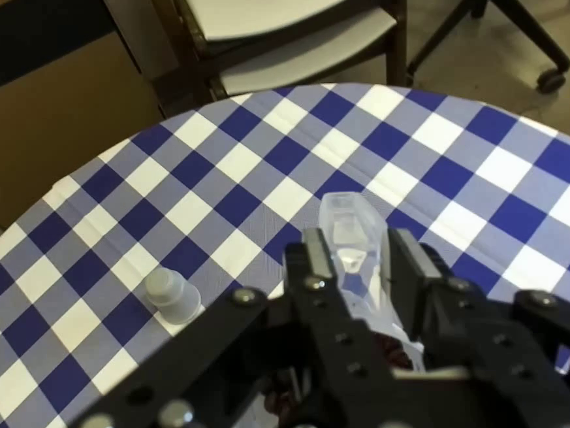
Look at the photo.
(1) What distance separates the handle at 348,230 from the point at 528,240 (cm)? Answer in JSON.
Solution: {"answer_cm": 38.7}
(2) Along the viewing direction, how far away is the handle at 348,230 (cm)? Answer in JSON.
Solution: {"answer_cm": 18.0}
(3) What depth would a depth sensor at the camera report for the point at 247,97 (cm)? Answer in JSON.
Solution: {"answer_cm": 64.9}
(4) What distance is there between the point at 442,66 and the point at 247,97 (cm)? Answer in JSON.
Solution: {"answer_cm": 113.4}
